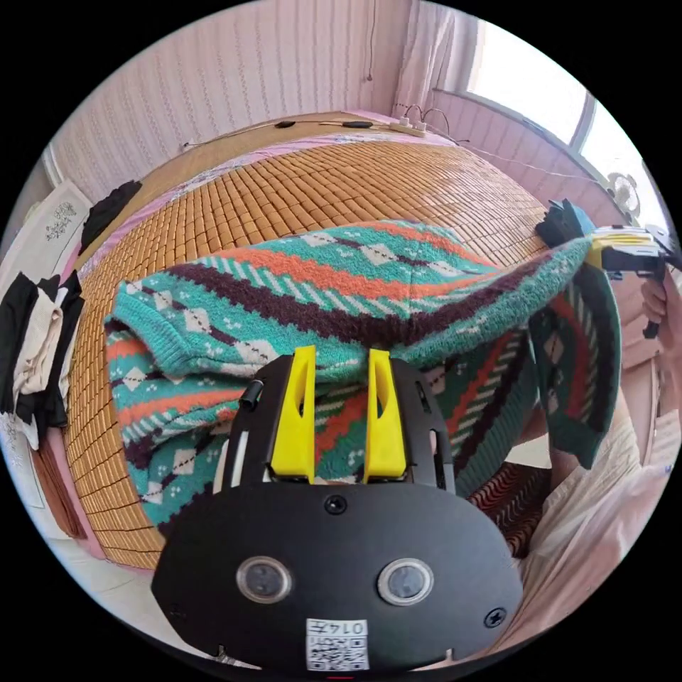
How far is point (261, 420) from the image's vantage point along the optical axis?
2.95 inches

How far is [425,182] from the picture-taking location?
1.309 ft

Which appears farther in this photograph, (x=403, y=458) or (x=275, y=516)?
(x=403, y=458)

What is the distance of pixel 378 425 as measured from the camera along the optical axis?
76 millimetres

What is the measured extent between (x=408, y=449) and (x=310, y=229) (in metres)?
0.354

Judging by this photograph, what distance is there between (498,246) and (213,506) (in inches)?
21.16

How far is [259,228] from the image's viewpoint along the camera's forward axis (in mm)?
309

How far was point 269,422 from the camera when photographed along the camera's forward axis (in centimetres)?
7.4

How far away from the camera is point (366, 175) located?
39.1cm

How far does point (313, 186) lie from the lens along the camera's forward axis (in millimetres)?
364

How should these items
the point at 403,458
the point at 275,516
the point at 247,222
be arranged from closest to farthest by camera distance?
the point at 275,516, the point at 403,458, the point at 247,222

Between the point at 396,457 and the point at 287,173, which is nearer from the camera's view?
the point at 396,457

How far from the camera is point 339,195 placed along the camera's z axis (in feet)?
1.151

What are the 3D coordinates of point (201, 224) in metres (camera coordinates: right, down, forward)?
(-0.310, -0.268, 0.316)

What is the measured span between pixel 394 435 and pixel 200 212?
567mm

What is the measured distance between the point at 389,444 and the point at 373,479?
0.047 ft

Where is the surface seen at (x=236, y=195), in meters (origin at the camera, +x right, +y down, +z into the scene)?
(-0.259, -0.368, 0.355)

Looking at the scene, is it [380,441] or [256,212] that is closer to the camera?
[380,441]

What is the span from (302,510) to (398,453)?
0.038 metres

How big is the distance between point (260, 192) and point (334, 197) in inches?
7.06

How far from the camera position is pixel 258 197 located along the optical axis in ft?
1.143

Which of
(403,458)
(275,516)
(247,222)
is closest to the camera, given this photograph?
(275,516)

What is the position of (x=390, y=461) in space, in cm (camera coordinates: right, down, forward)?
(1.6, 4.0, 6.3)
